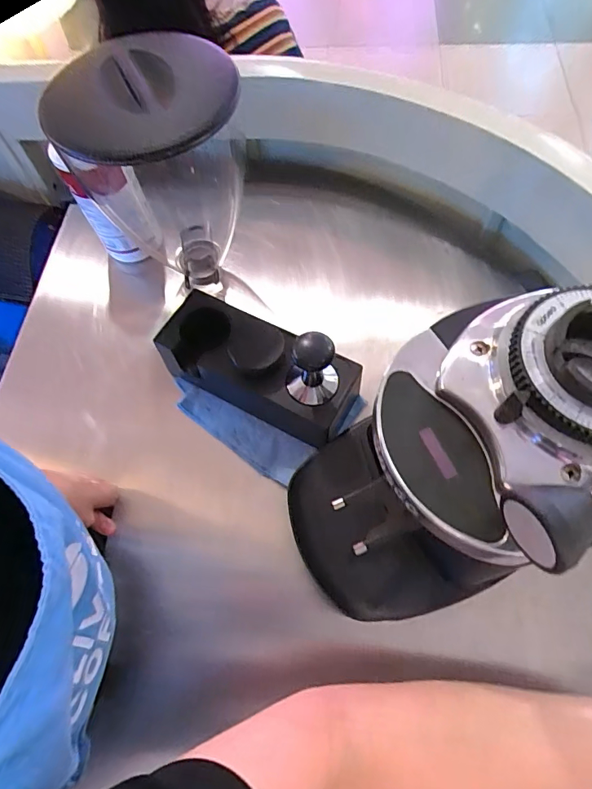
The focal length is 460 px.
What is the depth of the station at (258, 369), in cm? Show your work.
Endpoints: (168, 320), (349, 411)
Real span ≈ 24.1 cm
Span in the image = √((349 − 168)² + (411 − 320)²) = 203 px
Depth = focal length × real span / span in the image = 460 × 24.1 / 203 = 54.6 cm
